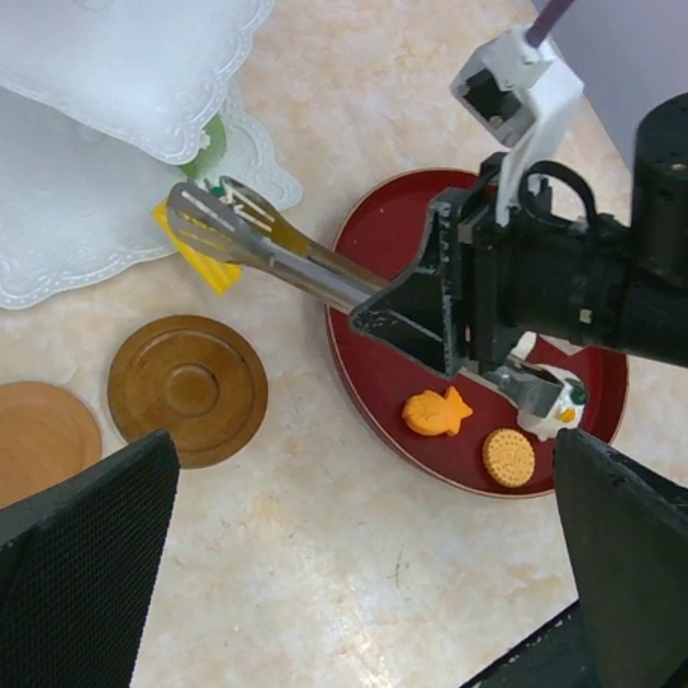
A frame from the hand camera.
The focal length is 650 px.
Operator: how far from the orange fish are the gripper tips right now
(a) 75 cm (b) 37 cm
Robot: (b)
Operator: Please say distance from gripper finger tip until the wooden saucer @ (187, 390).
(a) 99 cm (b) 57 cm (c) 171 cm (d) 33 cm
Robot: (d)
